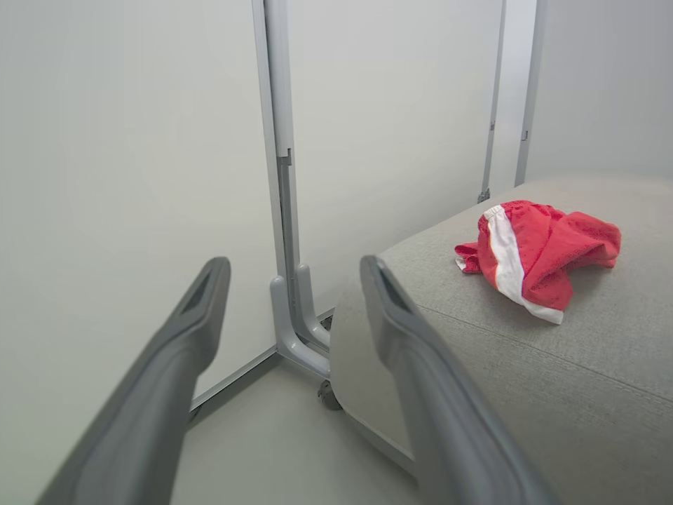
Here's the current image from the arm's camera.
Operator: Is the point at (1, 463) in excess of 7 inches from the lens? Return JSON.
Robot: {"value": true}
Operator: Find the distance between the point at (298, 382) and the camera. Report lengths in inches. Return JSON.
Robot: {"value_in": 30.4}
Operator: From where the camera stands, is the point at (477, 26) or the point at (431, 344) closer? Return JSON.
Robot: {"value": "point at (431, 344)"}
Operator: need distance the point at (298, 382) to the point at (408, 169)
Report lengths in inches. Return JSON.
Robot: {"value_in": 26.8}
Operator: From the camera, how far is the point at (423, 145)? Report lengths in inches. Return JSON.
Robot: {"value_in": 42.8}
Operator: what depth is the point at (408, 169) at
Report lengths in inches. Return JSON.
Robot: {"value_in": 41.3}
